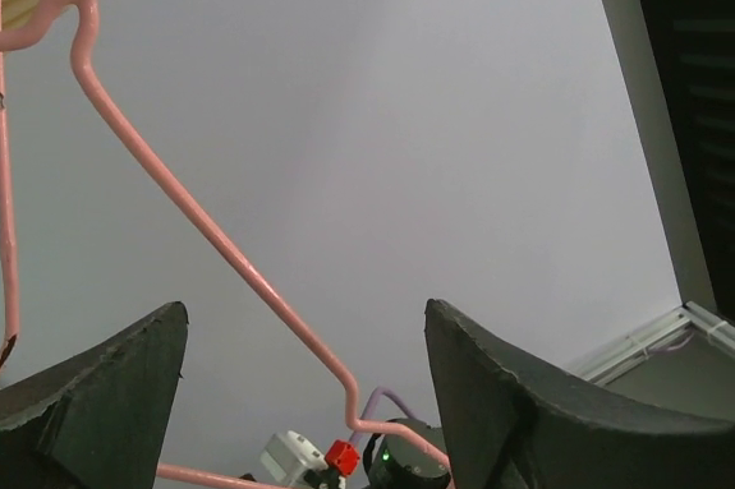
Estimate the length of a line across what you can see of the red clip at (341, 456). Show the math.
Real span ~ 2.2 cm
Opposite edges: (331, 448), (355, 467)
Span in the image = sqrt((355 - 331)**2 + (467 - 448)**2) = 31 px
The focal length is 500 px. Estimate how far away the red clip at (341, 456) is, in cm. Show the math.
Distance from the camera = focal length * real span / span in the image = 500 * 2.2 / 31 = 35.5 cm
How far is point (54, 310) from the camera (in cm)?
64.7
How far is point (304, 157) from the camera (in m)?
0.62
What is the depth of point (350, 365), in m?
0.75
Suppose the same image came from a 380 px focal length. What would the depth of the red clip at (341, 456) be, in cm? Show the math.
Distance from the camera = focal length * real span / span in the image = 380 * 2.2 / 31 = 27.0 cm
